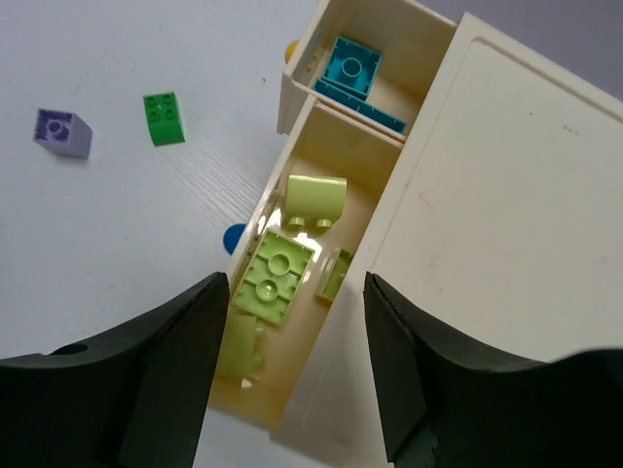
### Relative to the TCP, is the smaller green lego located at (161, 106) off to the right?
Nope.

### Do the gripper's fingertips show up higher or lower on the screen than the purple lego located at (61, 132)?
Lower.

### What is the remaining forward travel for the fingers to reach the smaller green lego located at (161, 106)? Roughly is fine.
264 millimetres.

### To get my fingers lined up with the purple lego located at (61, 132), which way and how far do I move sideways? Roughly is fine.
Left by 227 millimetres.

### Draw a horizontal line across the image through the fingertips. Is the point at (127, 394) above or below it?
Below.

